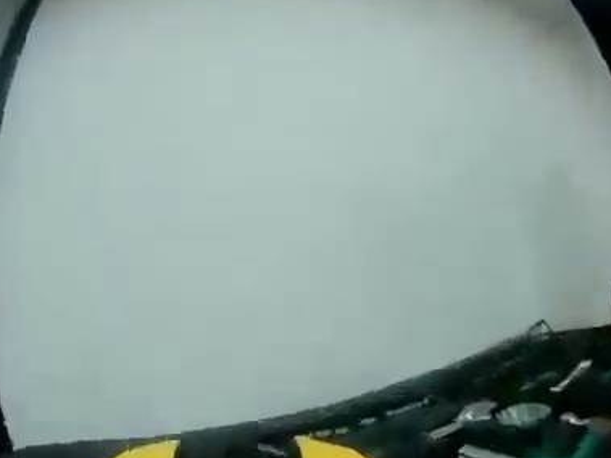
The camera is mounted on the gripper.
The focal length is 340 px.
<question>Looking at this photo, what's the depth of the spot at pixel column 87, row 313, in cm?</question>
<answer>Roughly 52.2 cm from the viewpoint.</answer>
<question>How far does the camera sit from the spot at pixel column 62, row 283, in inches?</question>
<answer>Roughly 20.7 in.</answer>
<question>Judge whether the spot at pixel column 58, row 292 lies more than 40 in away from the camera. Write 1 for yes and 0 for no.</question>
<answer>0</answer>
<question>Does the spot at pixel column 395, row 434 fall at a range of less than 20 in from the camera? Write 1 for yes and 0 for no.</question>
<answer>1</answer>
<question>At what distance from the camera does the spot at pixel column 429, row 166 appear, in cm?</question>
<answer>Roughly 81.0 cm from the viewpoint.</answer>
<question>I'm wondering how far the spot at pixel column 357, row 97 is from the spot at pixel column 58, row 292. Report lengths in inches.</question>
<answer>I'd say 32.2 in.</answer>
